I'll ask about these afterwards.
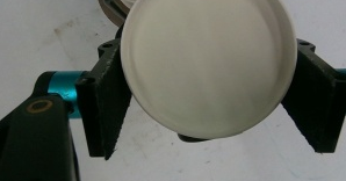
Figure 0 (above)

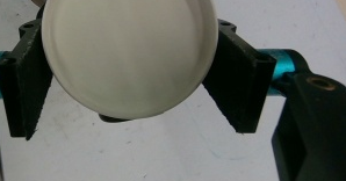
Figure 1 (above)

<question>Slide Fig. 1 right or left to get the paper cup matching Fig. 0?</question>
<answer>right</answer>
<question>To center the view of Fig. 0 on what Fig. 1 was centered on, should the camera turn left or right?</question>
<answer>right</answer>
